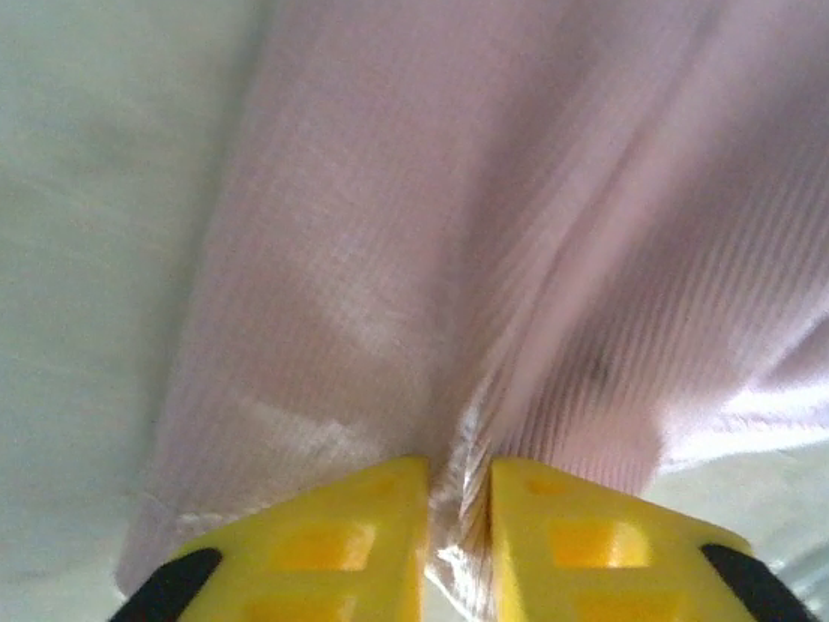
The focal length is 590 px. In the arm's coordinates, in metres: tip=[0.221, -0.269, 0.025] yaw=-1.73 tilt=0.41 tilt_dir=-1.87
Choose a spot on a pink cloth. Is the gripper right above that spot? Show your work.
Pink cloth: at (580, 198)
Where the gripper would land: (459, 487)
Gap right in the picture ≈ 0.020 m
Gap up in the picture ≈ 0.044 m
Picture right, in the arm's axes = (cos(yaw), sin(yaw)) = (cos(-1.73), sin(-1.73)) = (-0.159, -0.987)
Picture up, in the arm's axes = (-sin(yaw), cos(yaw)) = (0.987, -0.159)
Move = gap right · picture right + gap up · picture up = 0.020 · (-0.159, -0.987) + 0.044 · (0.987, -0.159) = (0.040, -0.027) m
New position = tip + move = (0.221, -0.269) + (0.040, -0.027) = (0.261, -0.296) m
Length of the move = √(0.040² + (-0.027)²) = 0.048 m
Lined up (within 0.02 m)? 0.048 ≥ 0.02, so no
